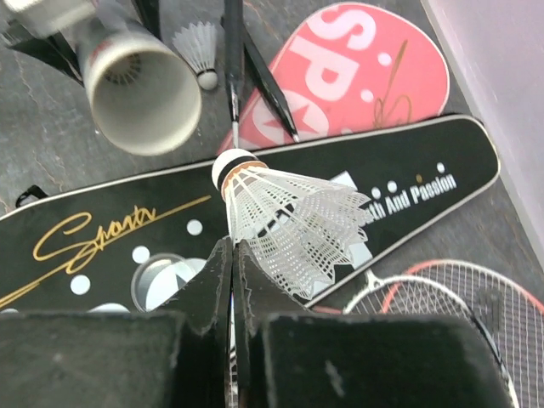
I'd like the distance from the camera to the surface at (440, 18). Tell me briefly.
I'd estimate 627 mm.

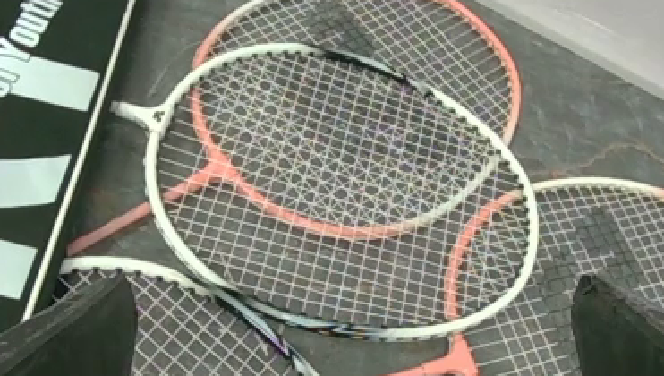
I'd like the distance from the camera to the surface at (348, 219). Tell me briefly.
I'd estimate 465 mm.

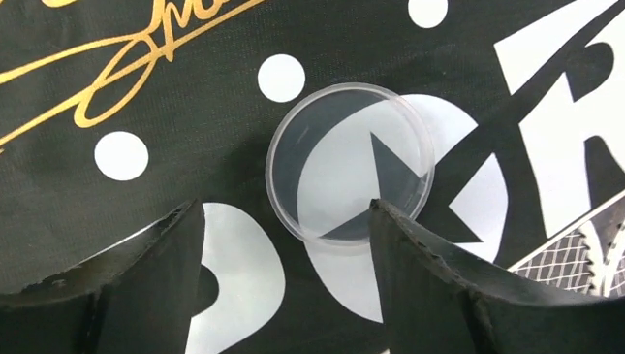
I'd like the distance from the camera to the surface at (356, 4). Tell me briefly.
I'd estimate 154 mm.

